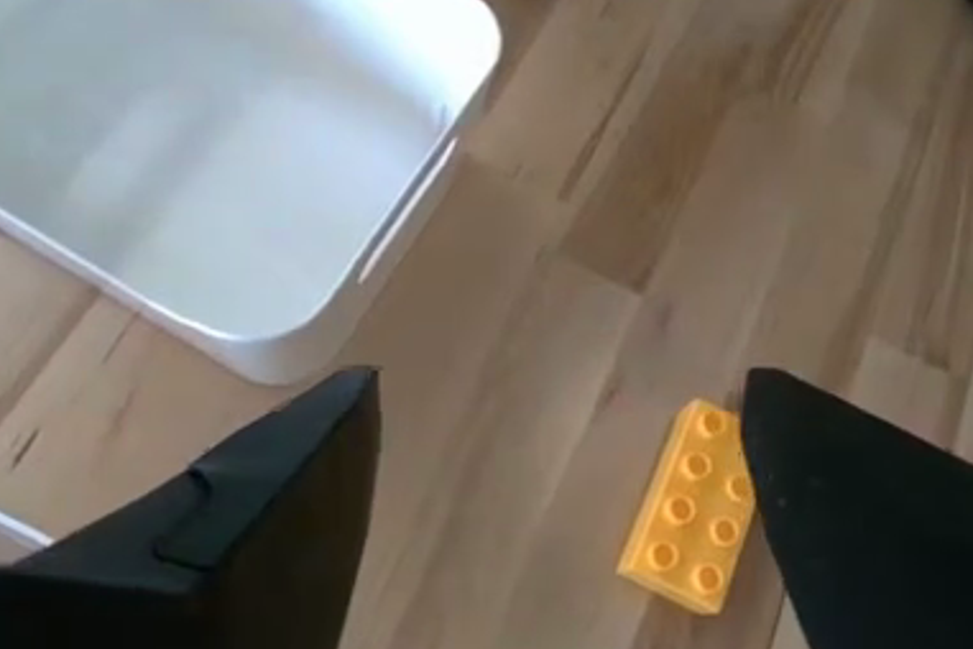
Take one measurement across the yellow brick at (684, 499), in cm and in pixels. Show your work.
Real span ~ 3.4 cm
Opposite edges: (649, 486), (749, 525)
Span in the image = sqrt((749 - 649)**2 + (525 - 486)**2) = 107 px
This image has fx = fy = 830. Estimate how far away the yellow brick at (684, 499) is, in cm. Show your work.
Distance from the camera = focal length * real span / span in the image = 830 * 3.4 / 107 = 26.4 cm
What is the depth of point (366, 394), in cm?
9.5
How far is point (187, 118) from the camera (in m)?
0.324
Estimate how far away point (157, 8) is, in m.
0.340
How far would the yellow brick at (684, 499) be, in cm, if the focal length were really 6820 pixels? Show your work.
Distance from the camera = focal length * real span / span in the image = 6820 * 3.4 / 107 = 216.7 cm
